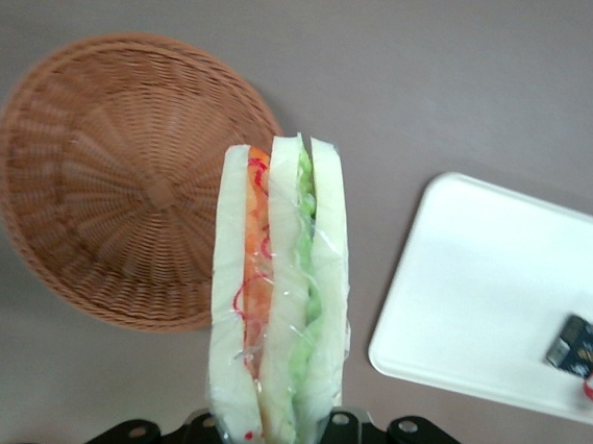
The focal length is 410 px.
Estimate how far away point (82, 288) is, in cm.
42.7
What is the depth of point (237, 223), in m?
0.153
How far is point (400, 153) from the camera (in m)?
0.453
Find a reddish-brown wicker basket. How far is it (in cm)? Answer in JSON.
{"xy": [117, 130], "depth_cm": 41.8}
